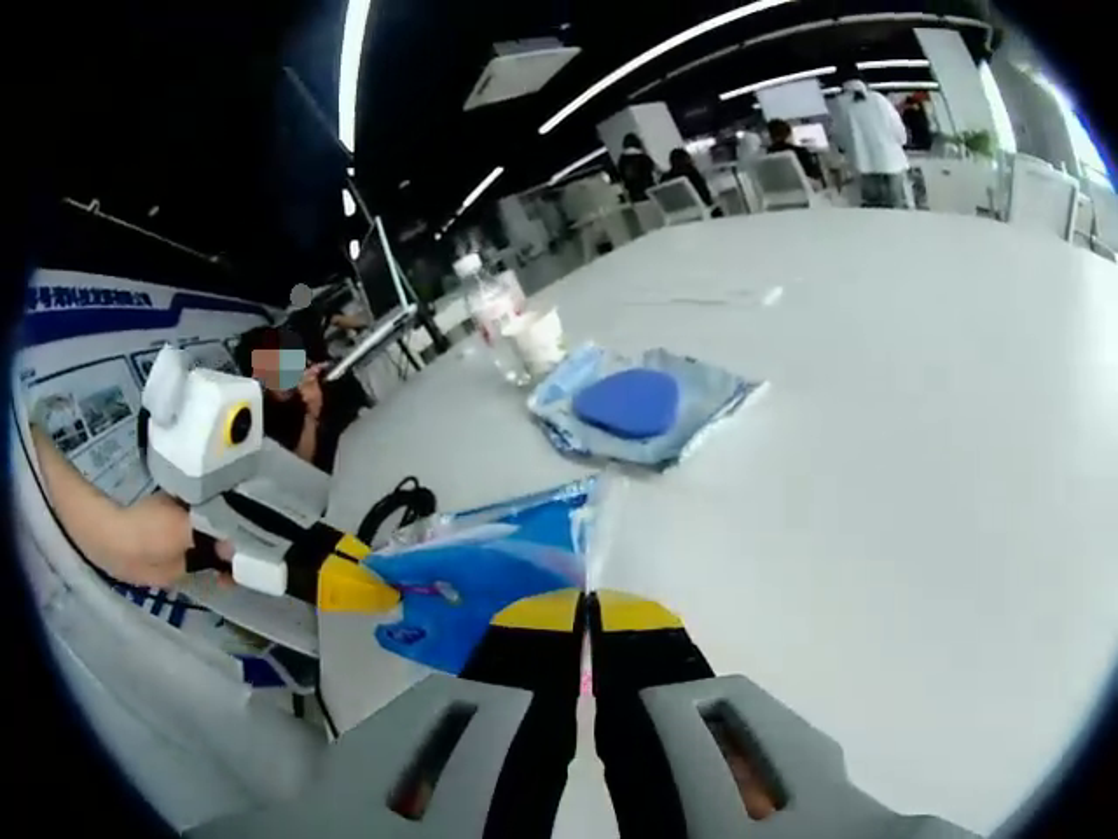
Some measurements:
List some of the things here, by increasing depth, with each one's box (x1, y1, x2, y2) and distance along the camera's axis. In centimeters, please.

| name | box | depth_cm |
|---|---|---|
| blue oval object | [571, 367, 680, 440] | 29.6 |
| black cable | [356, 475, 437, 545] | 33.5 |
| white paper cup | [501, 308, 566, 376] | 37.4 |
| clear plastic bottle | [454, 253, 529, 386] | 41.6 |
| white chair | [749, 150, 818, 210] | 177.5 |
| white chair | [648, 177, 711, 225] | 257.8 |
| white chair | [707, 164, 751, 215] | 284.4 |
| white chair | [632, 199, 664, 234] | 307.4 |
| white chair | [573, 206, 639, 264] | 425.8 |

